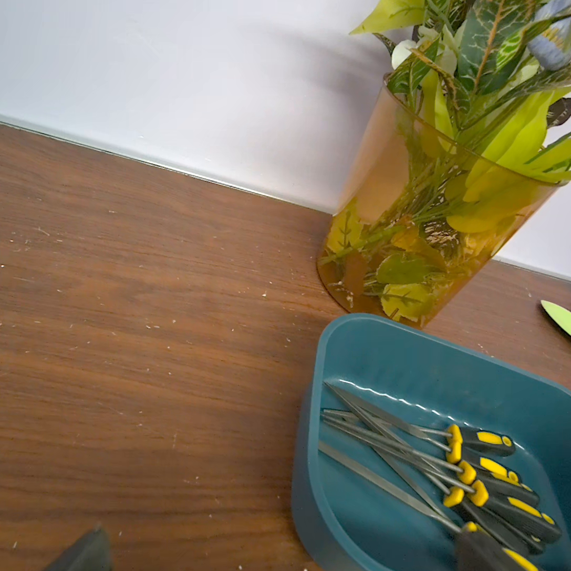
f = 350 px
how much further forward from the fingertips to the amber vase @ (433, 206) About 0.236 meters.
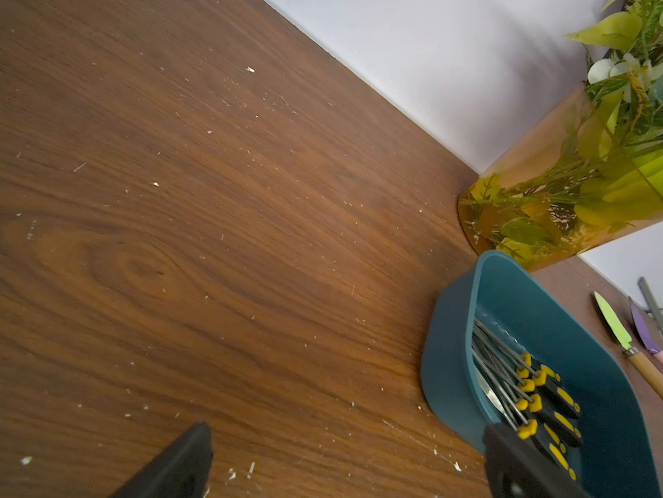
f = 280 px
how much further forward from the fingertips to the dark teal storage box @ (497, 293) About 0.195 meters.
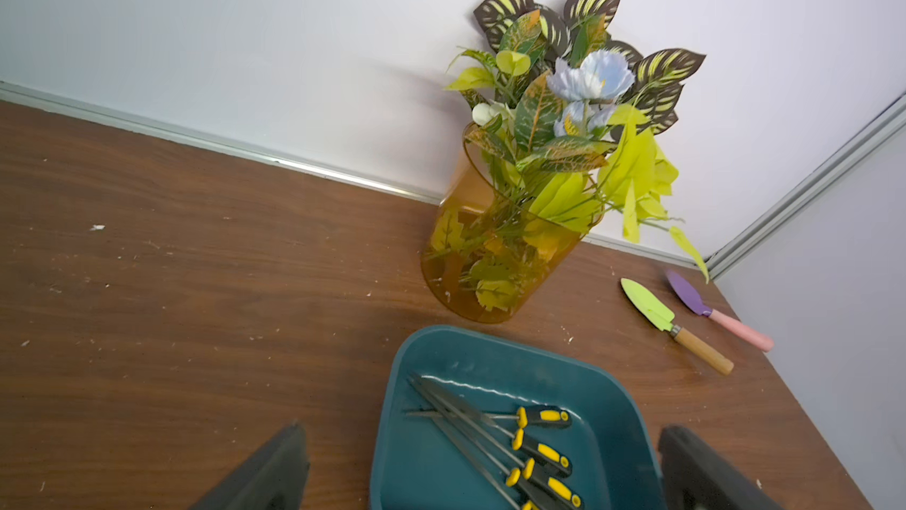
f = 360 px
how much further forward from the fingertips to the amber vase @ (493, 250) About 0.266 meters.
